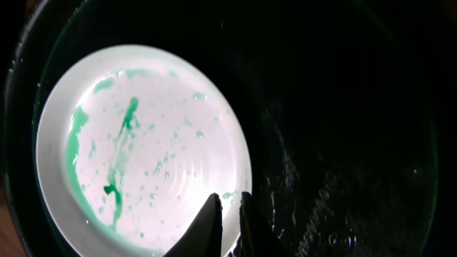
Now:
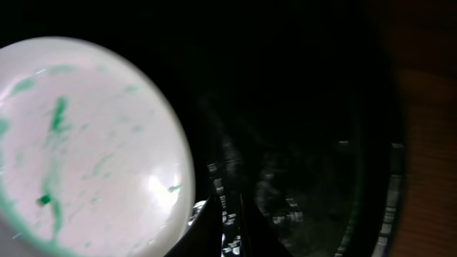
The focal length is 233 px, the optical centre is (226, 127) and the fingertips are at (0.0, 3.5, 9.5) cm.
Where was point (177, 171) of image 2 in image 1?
[234, 179]
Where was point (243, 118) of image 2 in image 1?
[307, 134]
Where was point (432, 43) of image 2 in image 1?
out of view
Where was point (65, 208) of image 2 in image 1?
[126, 198]
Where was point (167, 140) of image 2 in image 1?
[227, 148]
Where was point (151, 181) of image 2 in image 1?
[208, 185]
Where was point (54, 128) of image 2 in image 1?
[125, 125]
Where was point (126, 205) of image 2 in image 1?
[181, 204]
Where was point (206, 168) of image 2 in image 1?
[266, 179]
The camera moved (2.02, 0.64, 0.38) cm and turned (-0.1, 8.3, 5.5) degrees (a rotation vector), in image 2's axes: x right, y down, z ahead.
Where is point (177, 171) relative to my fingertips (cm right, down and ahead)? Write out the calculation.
In image 1: (234, 179)
Lens distortion: small
Corrected for the turn = (234, 179) rotated by (0.1, -8.3, -5.5) degrees = (205, 179)
Shift in x = 205 - 177 = 28 px
Pixels from centre = 205 - 226 = -21 px
Depth = (focal length · move right - pixels from centre · move ahead) / shift = (233 · 2.02 - (-21) · 0.38) / 28 = (470.66 - (-7.98)) / 28 = 478.64 / 28 = 17.1 cm
Right of the camera = (x - centre x) · depth / focal length = (177 - 226) · 17.1 / 233 = -3.6 cm
Down from the camera = (y - centre y) · depth / focal length = (171 - 127) · 17.1 / 233 = 3.2 cm
From the fingertips = (right, down, depth) - fingertips = (-3.6, 3.2, 17.1) - (0.0, 3.5, 9.5) = (-3.6, -0.3, 7.6) cm
Between the fingers? no
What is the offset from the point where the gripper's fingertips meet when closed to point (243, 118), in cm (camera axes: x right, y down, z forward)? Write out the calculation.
In image 1: (307, 134)
Lens distortion: small
Corrected for the turn = (307, 134) rotated by (0.1, -8.3, -5.5) degrees = (271, 127)
Shift in x = 271 - 243 = 28 px
Pixels from centre = 271 - 226 = 45 px
Depth = (focal length · move right - pixels from centre · move ahead) / shift = (233 · 2.02 - 45 · 0.38) / 28 = (470.66 - 17.1) / 28 = 453.56 / 28 = 16.2 cm
Right of the camera = (x - centre x) · depth / focal length = (243 - 226) · 16.2 / 233 = 1.2 cm
Down from the camera = (y - centre y) · depth / focal length = (118 - 127) · 16.2 / 233 = -0.6 cm
From the fingertips = (right, down, depth) - fingertips = (1.2, -0.6, 16.2) - (0.0, 3.5, 9.5) = (1.2, -4.1, 6.7) cm
Between the fingers? no
